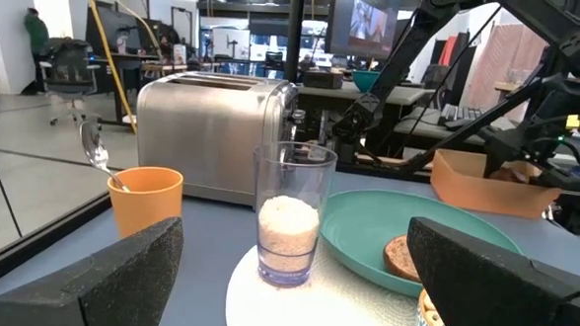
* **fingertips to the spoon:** 31.0cm.
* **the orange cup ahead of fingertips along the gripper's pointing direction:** 21.4cm.
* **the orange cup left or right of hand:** Left.
